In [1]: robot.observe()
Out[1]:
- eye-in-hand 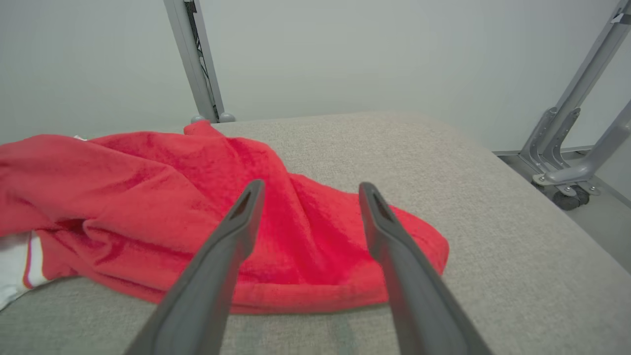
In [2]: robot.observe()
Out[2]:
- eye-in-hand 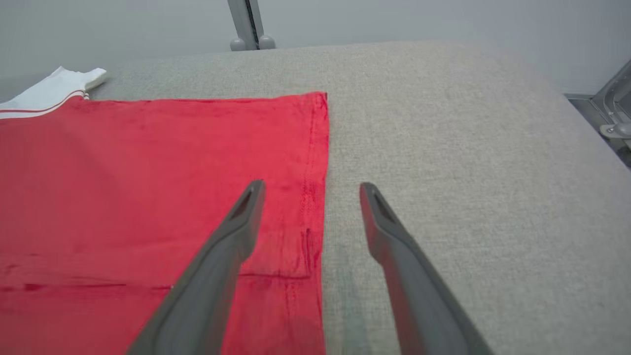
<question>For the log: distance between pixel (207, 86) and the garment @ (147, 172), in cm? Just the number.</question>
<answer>12.5</answer>
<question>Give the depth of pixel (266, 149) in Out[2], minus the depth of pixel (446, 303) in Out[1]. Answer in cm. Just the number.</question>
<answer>15.3</answer>
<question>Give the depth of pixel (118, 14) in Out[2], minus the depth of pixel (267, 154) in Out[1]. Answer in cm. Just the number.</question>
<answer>30.4</answer>
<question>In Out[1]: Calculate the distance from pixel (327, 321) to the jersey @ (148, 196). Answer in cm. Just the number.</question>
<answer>14.1</answer>
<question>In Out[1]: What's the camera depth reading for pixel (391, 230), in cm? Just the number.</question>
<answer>8.0</answer>
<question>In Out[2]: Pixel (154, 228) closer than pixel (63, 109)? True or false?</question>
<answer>true</answer>
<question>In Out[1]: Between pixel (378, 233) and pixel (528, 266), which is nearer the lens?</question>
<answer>pixel (378, 233)</answer>
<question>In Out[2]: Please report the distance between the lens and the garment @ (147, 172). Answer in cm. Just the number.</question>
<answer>20.2</answer>
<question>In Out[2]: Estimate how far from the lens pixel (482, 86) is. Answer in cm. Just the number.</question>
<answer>25.9</answer>
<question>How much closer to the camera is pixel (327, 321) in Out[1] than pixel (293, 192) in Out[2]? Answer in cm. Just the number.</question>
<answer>4.2</answer>
